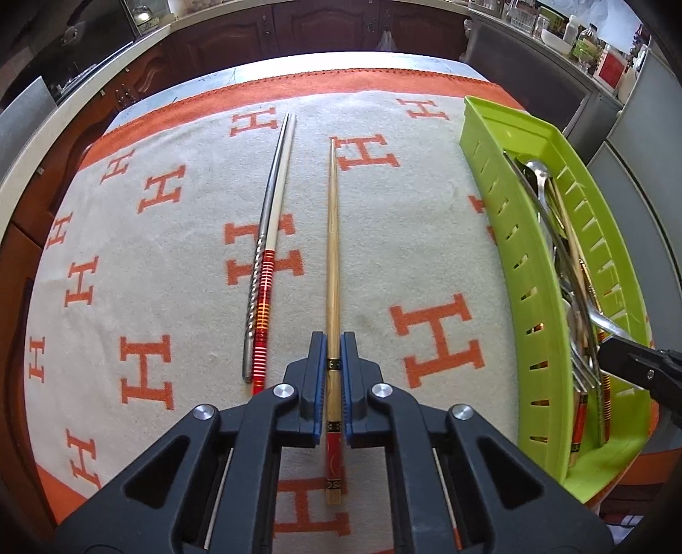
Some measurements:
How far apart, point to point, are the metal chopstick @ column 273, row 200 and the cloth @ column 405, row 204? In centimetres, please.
about 8.9 cm

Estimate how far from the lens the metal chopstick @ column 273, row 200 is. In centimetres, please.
about 17.0 cm

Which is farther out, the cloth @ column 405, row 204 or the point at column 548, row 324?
the cloth @ column 405, row 204

